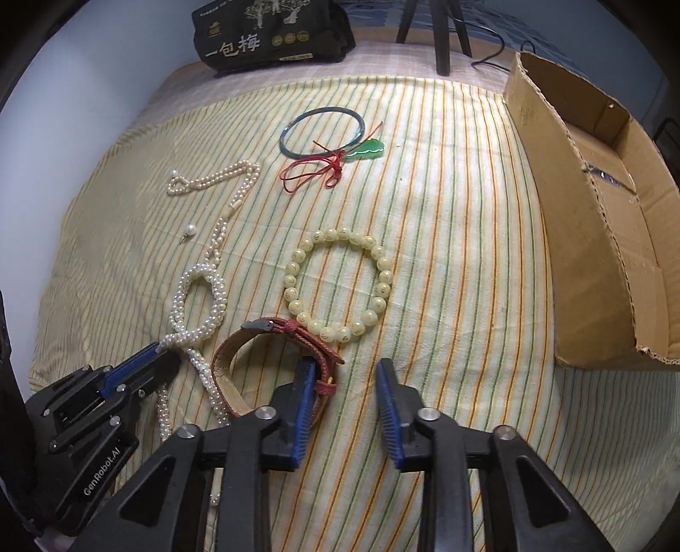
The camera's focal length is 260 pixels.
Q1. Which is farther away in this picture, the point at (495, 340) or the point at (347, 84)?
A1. point at (347, 84)

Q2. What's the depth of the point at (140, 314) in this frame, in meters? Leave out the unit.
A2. 0.158

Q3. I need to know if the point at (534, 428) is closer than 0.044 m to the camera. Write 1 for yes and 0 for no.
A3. 0

